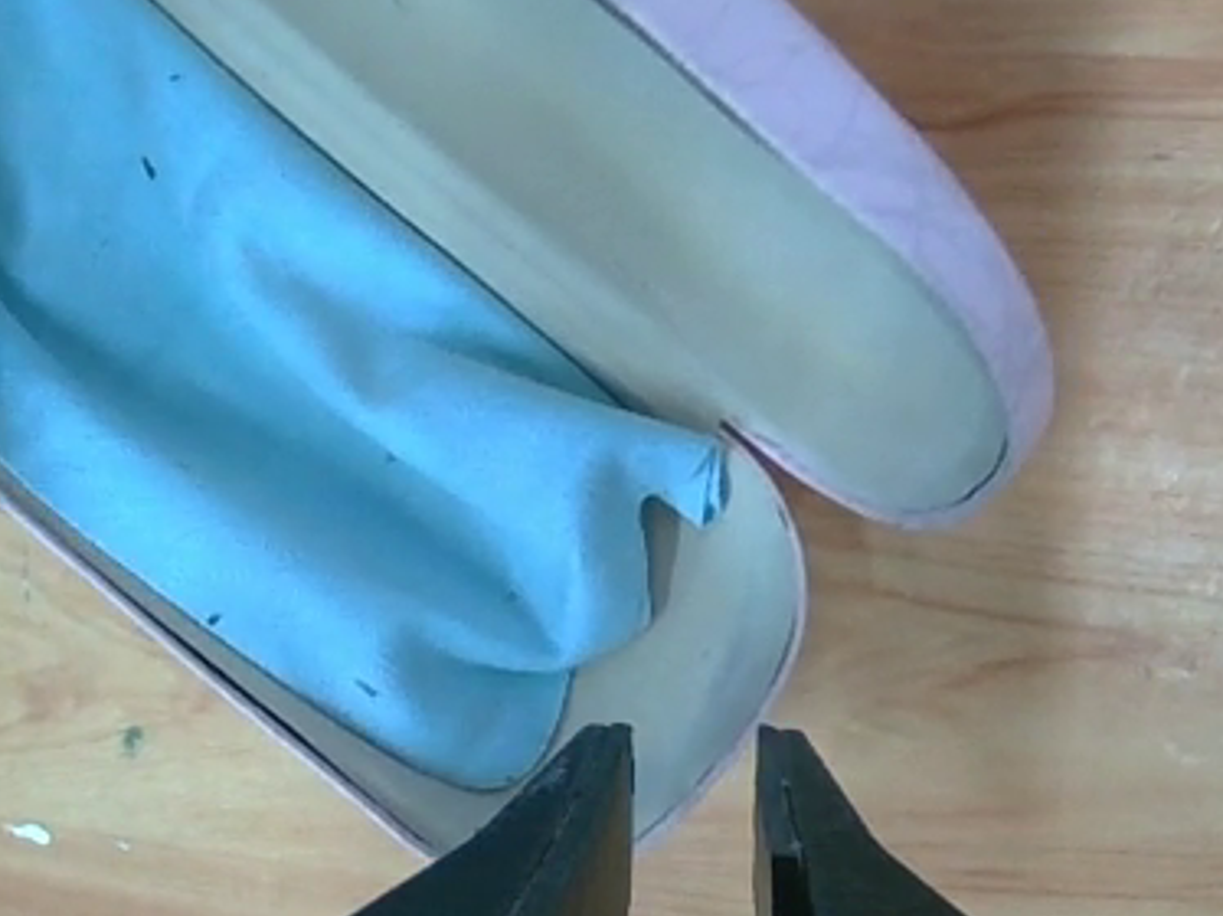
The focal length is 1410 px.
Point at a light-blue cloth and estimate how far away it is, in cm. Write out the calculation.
Pixel: (253, 384)
Opposite edges: (31, 489), (305, 142)
Span in pixels = √((305 − 31)² + (489 − 142)²) = 442 px
True span ≈ 5.3 cm
Distance from the camera = focal length × true span / span in pixels = 1410 × 5.3 / 442 = 16.9 cm
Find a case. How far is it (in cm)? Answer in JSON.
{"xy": [675, 181], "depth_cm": 16.6}
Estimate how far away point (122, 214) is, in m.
0.173
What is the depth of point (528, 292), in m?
0.173
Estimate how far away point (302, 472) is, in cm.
16.7
